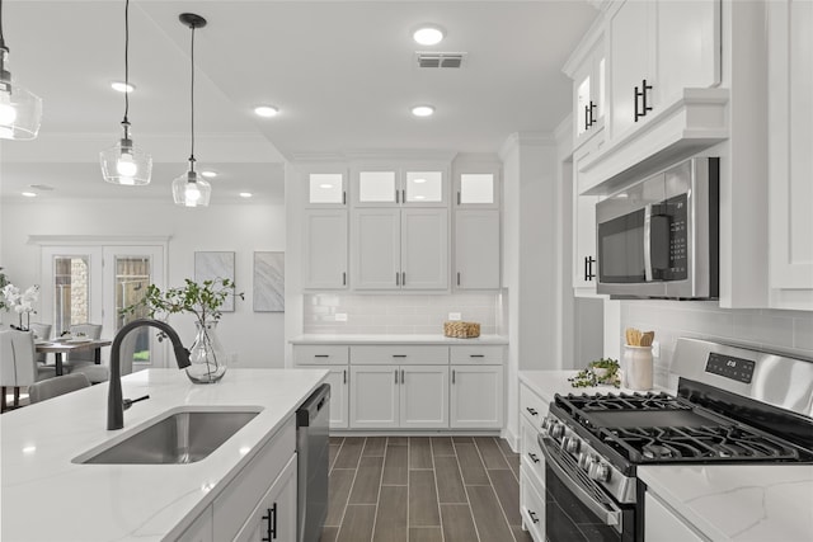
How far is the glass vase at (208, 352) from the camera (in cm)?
231.8
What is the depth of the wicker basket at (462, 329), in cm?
466.0
